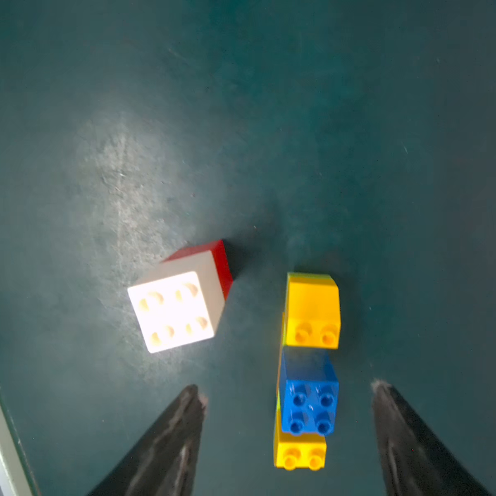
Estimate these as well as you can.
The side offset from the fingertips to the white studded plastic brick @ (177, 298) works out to 5 centimetres to the left.
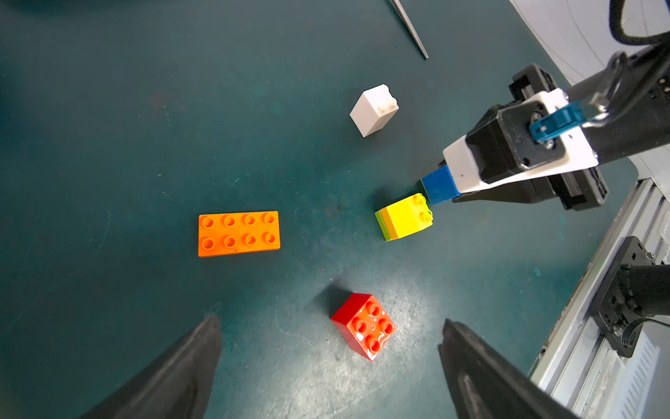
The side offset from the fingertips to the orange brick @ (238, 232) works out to 8 centimetres to the left.
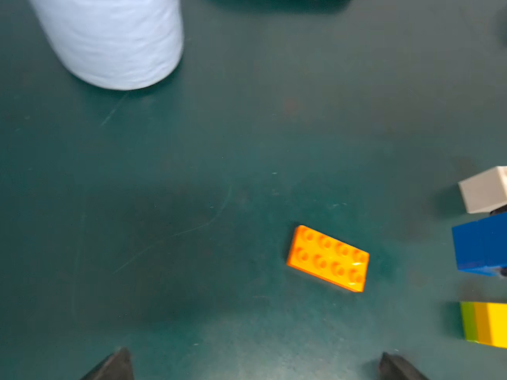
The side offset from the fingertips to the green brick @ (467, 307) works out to 18 centimetres to the right.
